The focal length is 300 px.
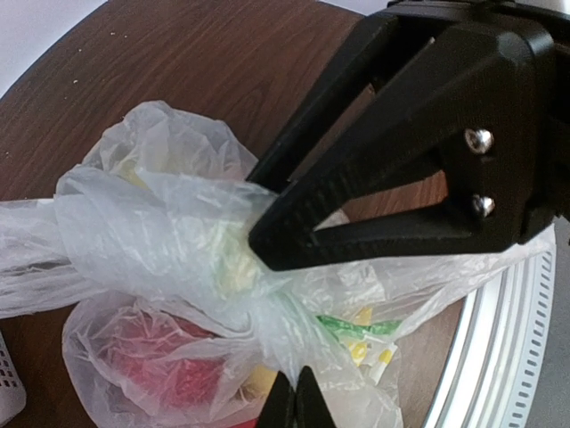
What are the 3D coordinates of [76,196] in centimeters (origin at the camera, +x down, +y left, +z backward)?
(-1.0, 7.8, -8.9)

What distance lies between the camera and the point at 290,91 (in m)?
0.317

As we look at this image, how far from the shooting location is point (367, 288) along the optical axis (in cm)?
10.5

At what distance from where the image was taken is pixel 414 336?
22.9 centimetres

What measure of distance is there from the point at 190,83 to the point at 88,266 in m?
0.298

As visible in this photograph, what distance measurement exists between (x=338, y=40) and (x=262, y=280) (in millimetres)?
393

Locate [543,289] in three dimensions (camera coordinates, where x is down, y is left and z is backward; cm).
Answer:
(7.4, -28.3, -25.1)

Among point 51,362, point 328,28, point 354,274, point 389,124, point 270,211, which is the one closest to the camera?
point 389,124

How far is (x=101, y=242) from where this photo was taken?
82 millimetres

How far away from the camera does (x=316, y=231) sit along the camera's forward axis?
0.083m

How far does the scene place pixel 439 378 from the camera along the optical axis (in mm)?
216

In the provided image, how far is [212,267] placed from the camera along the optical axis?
0.086m

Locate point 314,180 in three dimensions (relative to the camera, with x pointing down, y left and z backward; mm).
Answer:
(-10, -5, -67)

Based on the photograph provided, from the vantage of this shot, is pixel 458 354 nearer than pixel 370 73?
No

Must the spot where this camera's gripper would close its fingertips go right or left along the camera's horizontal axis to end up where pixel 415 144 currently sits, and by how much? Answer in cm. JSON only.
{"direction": "right", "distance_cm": 2.4}

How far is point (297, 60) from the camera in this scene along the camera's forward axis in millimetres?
339

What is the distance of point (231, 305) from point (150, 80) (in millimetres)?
340

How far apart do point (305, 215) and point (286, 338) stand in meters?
0.041

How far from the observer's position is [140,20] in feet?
1.208

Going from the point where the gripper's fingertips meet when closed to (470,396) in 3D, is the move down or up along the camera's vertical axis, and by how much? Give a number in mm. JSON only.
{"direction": "down", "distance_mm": 104}

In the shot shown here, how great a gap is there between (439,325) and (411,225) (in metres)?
0.201

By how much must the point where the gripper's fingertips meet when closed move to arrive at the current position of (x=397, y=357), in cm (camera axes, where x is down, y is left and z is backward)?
(5.7, -8.6, -12.9)

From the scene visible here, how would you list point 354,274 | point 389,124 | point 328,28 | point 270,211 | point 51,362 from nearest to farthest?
point 389,124, point 270,211, point 354,274, point 51,362, point 328,28

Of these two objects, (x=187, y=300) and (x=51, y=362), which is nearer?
(x=187, y=300)

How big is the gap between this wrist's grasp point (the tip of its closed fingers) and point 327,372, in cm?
1.1

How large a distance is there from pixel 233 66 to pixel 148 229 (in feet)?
1.026
